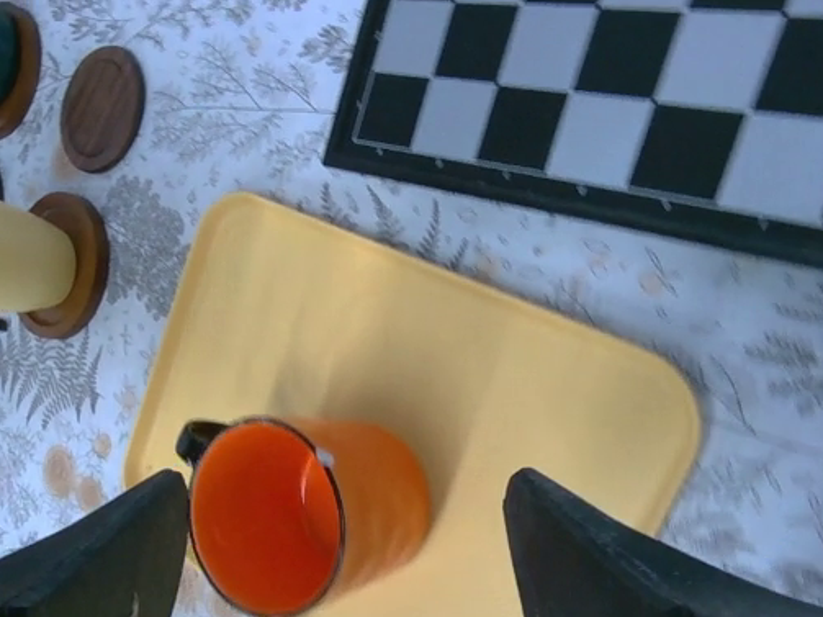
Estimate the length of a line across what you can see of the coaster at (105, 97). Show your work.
True span ≈ 8.8 cm
Opposite edges: (91, 173), (112, 48)
Apparent span = √((112 − 91)² + (173 − 48)²) = 127 px
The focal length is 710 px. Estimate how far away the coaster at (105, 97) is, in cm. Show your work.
Distance from the camera = focal length × true span ÷ apparent span = 710 × 8.8 ÷ 127 = 49.2 cm
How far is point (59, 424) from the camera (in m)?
0.535
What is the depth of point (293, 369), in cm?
40.7
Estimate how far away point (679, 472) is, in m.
0.288
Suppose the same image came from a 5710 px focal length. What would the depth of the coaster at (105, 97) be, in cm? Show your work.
Distance from the camera = focal length × true span ÷ apparent span = 5710 × 8.8 ÷ 127 = 395.7 cm
